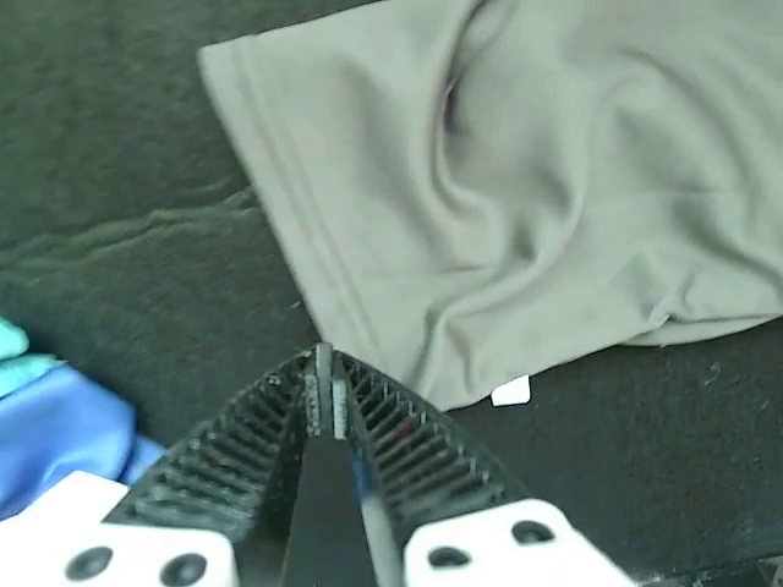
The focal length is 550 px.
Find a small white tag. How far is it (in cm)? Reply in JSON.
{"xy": [513, 393], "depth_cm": 24.0}
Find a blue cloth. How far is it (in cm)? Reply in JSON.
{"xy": [49, 427], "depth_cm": 22.5}
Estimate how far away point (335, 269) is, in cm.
21.8
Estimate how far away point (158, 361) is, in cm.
23.5
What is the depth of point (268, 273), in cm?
22.0
